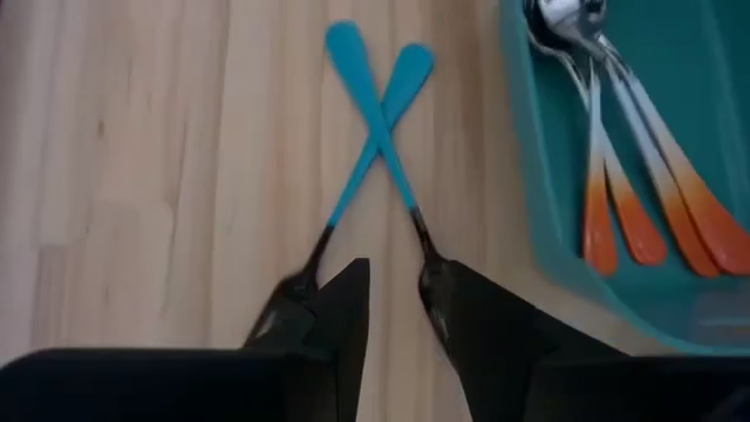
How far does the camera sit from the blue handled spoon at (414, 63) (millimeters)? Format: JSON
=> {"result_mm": 206}
